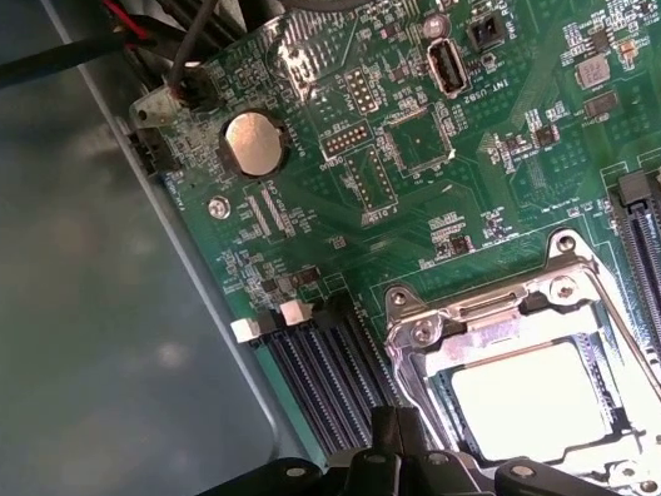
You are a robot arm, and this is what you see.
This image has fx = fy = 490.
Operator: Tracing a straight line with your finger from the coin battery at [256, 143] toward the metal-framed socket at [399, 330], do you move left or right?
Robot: right
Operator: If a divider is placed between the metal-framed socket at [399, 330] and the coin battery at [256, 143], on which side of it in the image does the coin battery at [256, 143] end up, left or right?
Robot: left
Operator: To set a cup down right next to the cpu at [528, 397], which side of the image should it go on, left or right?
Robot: right
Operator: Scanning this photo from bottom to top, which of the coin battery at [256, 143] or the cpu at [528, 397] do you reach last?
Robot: the coin battery
